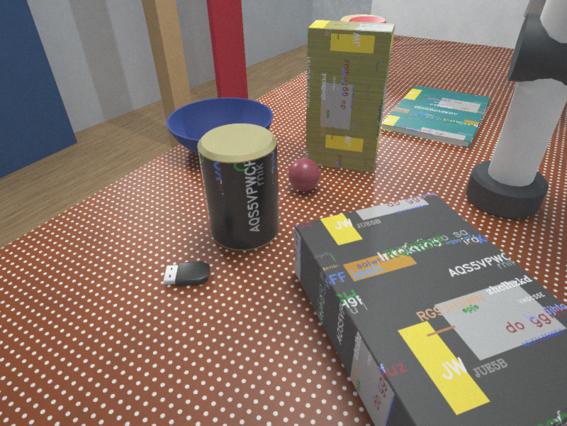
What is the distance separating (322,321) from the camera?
1.104ft

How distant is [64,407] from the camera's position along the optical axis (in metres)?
0.28

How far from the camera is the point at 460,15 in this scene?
1.01 metres

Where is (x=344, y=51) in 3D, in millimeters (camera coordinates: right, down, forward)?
(69, -181, 452)

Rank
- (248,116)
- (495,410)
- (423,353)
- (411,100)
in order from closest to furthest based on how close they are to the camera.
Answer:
(495,410), (423,353), (248,116), (411,100)

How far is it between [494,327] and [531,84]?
0.25m

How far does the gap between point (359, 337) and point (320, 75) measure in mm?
324

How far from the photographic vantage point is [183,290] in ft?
1.22

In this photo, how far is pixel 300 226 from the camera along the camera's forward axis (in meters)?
0.35

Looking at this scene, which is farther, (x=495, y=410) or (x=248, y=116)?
(x=248, y=116)

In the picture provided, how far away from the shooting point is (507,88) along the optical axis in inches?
30.35

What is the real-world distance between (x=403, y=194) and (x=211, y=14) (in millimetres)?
2503

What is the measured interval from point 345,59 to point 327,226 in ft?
0.71

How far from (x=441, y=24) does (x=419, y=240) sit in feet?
3.01

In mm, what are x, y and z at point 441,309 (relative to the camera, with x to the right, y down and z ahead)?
(109, 66, 277)

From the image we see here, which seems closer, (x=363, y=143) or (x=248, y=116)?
(x=363, y=143)

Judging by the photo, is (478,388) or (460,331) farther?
(460,331)

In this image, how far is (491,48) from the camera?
3.243ft

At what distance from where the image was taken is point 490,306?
0.28m

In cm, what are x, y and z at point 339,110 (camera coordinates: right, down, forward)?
(6.8, -12.6, 49.5)

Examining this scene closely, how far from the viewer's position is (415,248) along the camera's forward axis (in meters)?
0.33

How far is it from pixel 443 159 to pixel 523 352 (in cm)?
35.5

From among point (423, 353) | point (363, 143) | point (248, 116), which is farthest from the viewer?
point (248, 116)
